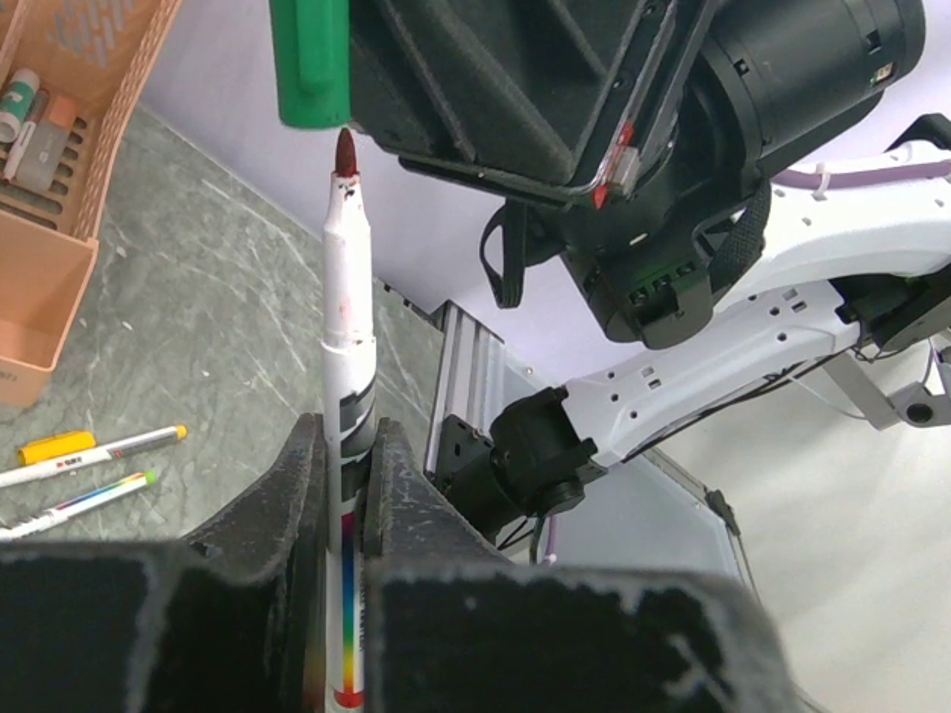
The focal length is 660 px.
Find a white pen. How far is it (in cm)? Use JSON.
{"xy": [153, 440], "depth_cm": 43.5}
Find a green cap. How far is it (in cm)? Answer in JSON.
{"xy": [319, 55], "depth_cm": 9.0}
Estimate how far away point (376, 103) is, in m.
0.142
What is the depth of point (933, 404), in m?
0.729
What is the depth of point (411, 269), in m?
0.792
